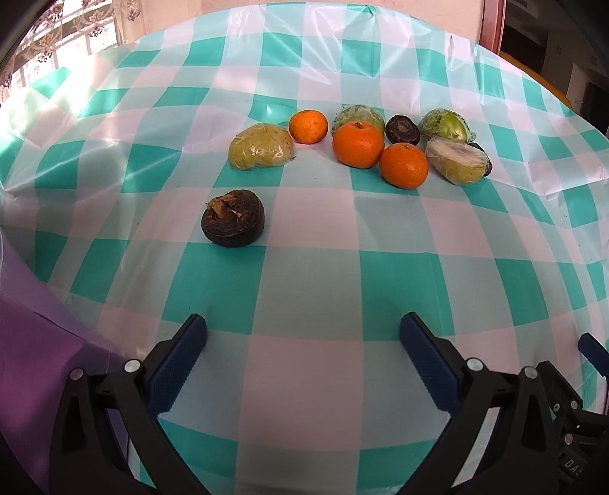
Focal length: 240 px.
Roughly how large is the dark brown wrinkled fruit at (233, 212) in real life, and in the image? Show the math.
Actual span ≈ 3.5 cm
Edges: (233, 190), (233, 247)
Apparent span = 247 − 190 = 57 px
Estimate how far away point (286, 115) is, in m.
0.24
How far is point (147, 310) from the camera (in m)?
0.12
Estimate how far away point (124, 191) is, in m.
0.18
